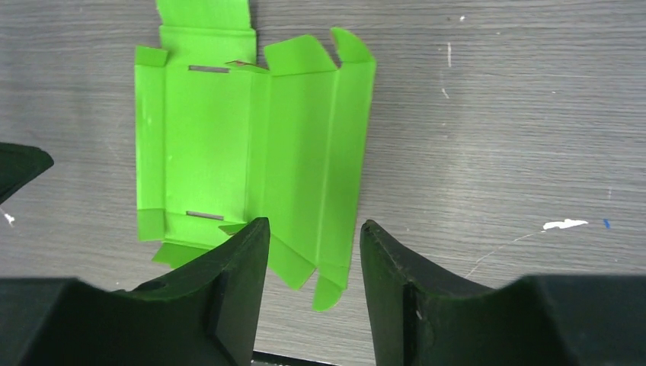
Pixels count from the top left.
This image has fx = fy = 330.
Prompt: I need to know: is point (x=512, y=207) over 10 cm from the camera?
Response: Yes

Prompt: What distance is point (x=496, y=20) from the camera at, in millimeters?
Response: 224 mm

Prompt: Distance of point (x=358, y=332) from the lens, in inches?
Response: 11.2 in

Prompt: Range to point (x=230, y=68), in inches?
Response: 10.3 in

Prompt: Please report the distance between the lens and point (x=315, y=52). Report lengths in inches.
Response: 9.4 in

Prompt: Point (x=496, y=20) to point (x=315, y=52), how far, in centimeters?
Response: 12.6 cm

